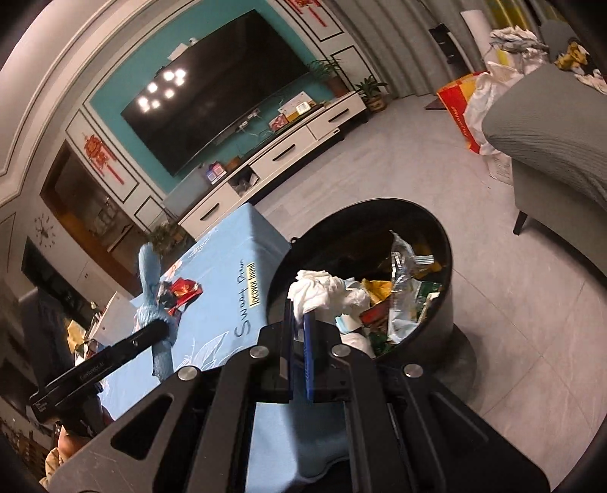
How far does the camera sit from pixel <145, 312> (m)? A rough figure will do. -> 0.18 m or so.
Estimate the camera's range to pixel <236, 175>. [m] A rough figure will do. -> About 1.93 m.
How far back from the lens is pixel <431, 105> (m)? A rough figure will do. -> 1.42 m.
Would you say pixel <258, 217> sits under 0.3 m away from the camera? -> no
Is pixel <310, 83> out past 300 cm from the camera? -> no
